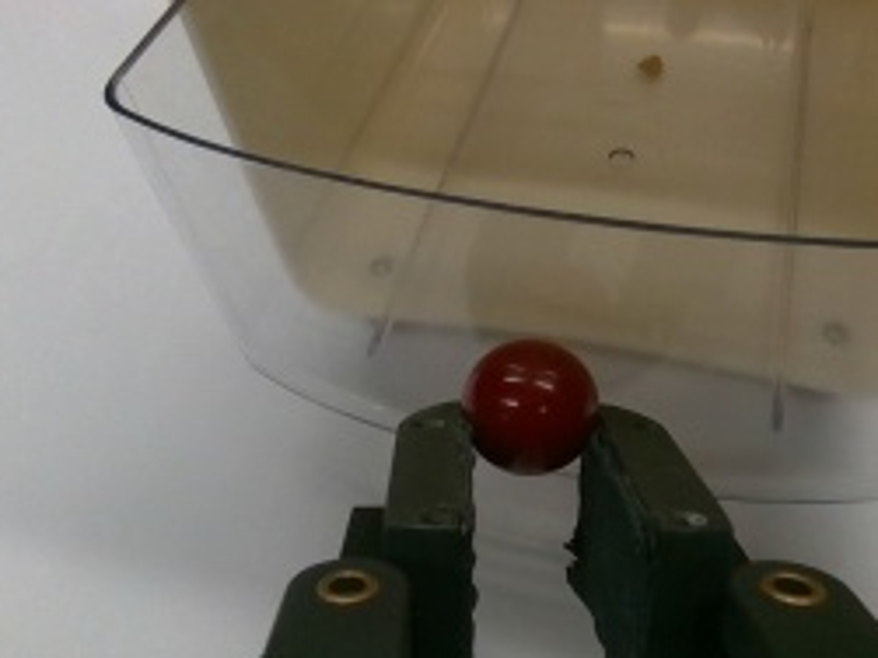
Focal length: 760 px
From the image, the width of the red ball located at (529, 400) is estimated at 2 cm.
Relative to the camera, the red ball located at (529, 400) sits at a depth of 10 cm.
